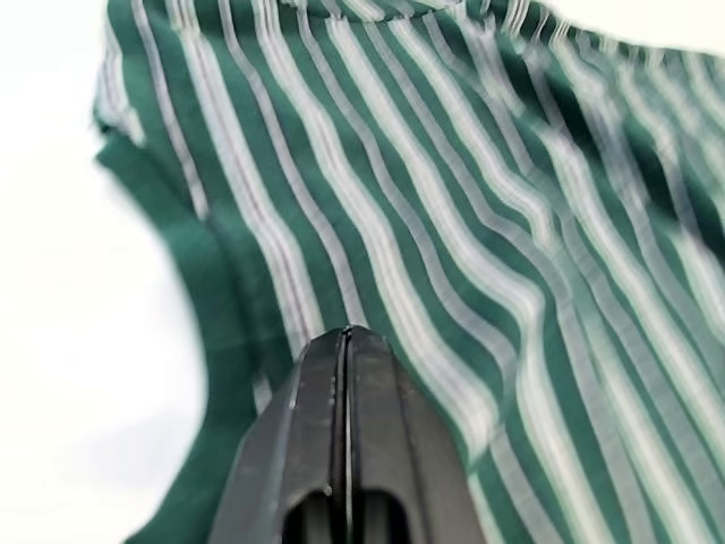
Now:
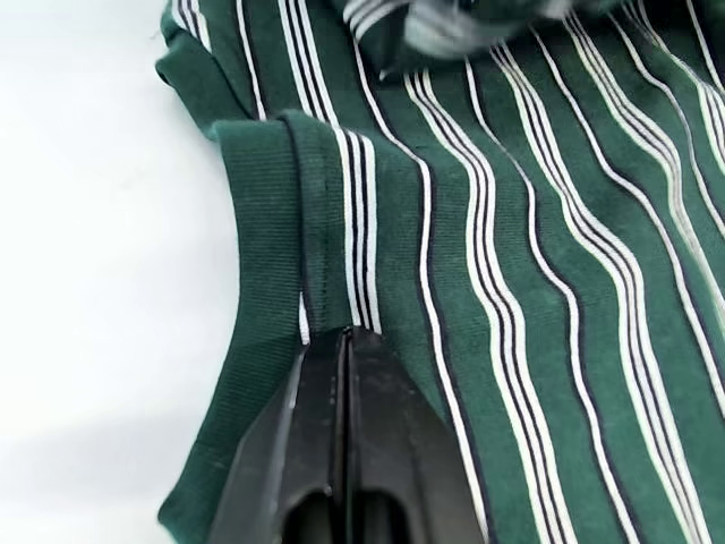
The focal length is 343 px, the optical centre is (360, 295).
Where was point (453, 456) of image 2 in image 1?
on the gripper
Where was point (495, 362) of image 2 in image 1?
hidden
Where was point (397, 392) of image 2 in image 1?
on the gripper
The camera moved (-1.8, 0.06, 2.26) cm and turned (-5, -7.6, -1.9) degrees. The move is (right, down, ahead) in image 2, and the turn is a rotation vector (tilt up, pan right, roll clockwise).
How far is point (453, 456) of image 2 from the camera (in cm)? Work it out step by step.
Same point in image 1: it moves with the camera, so can't triangulate
Depth ≈ 5.6 cm
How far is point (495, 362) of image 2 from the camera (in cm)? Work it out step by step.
Same point in image 1: hidden, so can't triangulate
Depth ≈ 10.0 cm
